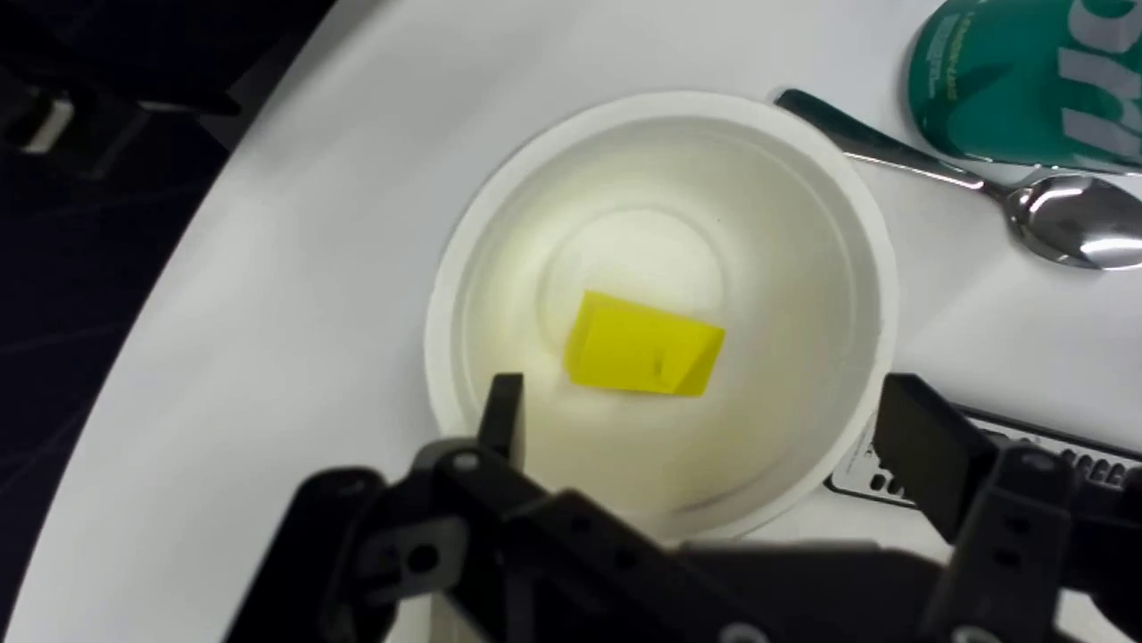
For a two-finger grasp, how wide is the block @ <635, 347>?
0.035 m
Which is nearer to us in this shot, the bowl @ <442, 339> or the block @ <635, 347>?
the bowl
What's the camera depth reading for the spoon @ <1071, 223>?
0.281 m
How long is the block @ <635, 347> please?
0.062 m
